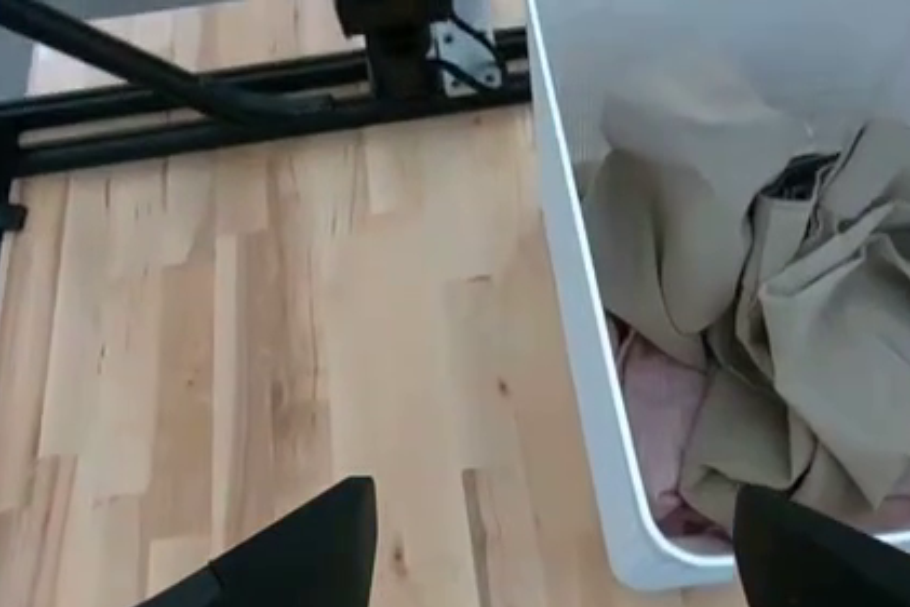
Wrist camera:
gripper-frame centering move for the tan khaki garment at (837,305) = right 15.9 centimeters, then down 2.5 centimeters
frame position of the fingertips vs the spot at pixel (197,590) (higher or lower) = higher
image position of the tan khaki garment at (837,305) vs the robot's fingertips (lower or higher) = higher
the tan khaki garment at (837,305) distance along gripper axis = 24.1 centimeters
